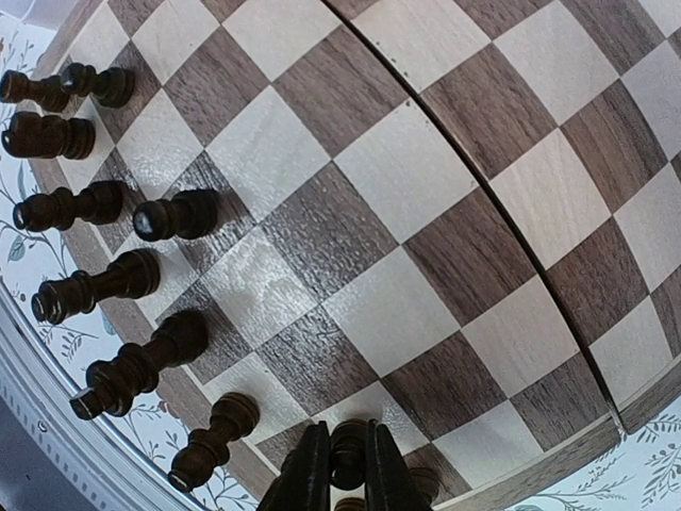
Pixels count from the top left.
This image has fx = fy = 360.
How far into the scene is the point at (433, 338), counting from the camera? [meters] Approximately 0.103 m
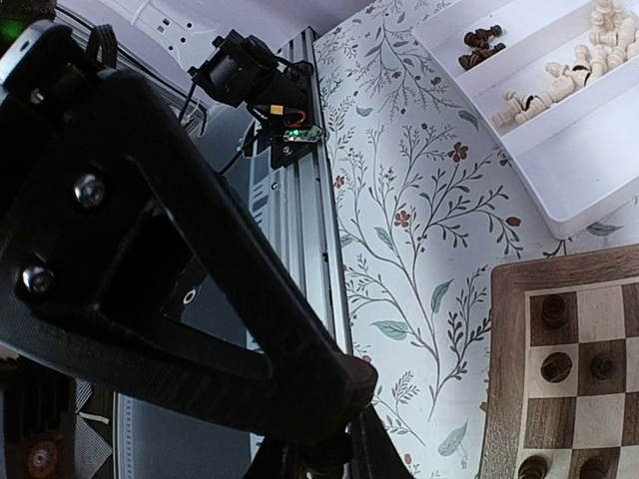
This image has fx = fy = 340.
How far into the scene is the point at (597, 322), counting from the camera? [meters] Approximately 0.144 m
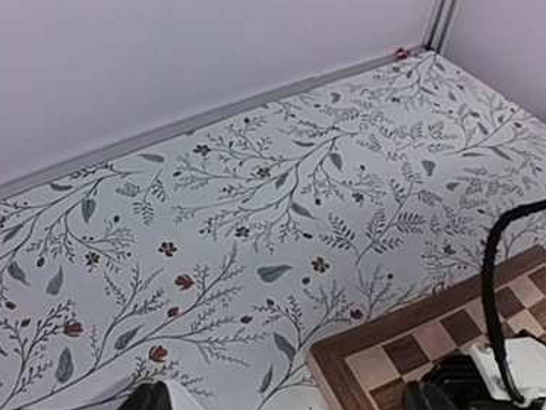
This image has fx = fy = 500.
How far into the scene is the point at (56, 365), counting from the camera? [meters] Approximately 0.357 m
